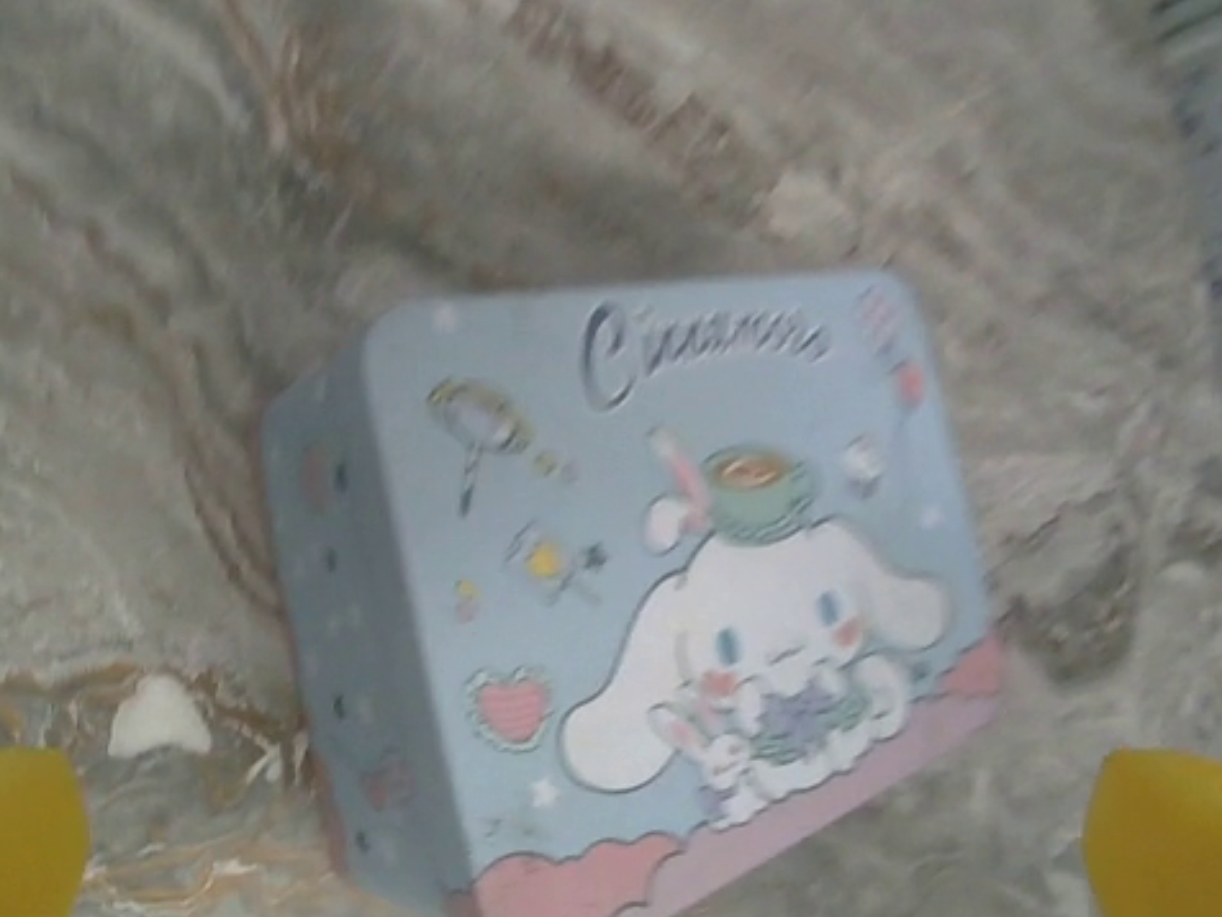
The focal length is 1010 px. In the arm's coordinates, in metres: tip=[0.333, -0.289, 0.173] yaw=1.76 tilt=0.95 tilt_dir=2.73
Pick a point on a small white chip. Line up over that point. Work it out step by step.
Small white chip: pixel (157, 715)
Spot straight below the gripper: (106, 748)
Gap right in the picture ≈ 0.011 m
Gap up in the picture ≈ 0.007 m
Picture right, in the arm's axes = (cos(yaw), sin(yaw)) = (cos(1.76), sin(1.76)) = (-0.188, 0.982)
Picture up, in the arm's axes = (-sin(yaw), cos(yaw)) = (-0.982, -0.188)
Move = gap right · picture right + gap up · picture up = 0.011 · (-0.188, 0.982) + 0.007 · (-0.982, -0.188) = (-0.009, 0.009) m
New position = tip + move = (0.333, -0.289) + (-0.009, 0.009) = (0.324, -0.280) m
Distance to move = √((-0.009)² + 0.009²) = 0.013 m
Lined up before the move (within 0.02 m)? 0.013 < 0.02, so yes
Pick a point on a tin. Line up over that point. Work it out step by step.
Tin: pixel (632, 584)
Spot straight below the gripper: (106, 748)
Gap right in the picture ≈ 0.081 m
Gap up in the picture ≈ 0.034 m
Picture right, in the arm's axes = (cos(yaw), sin(yaw)) = (cos(1.76), sin(1.76)) = (-0.188, 0.982)
Picture up, in the arm's axes = (-sin(yaw), cos(yaw)) = (-0.982, -0.188)
Move = gap right · picture right + gap up · picture up = 0.081 · (-0.188, 0.982) + 0.034 · (-0.982, -0.188) = (-0.049, 0.073) m
New position = tip + move = (0.333, -0.289) + (-0.049, 0.073) = (0.284, -0.216) m
Distance to move = √((-0.049)² + 0.073²) = 0.088 m
Lined up before the move (within 0.02 m)? 0.088 ≥ 0.02, so no
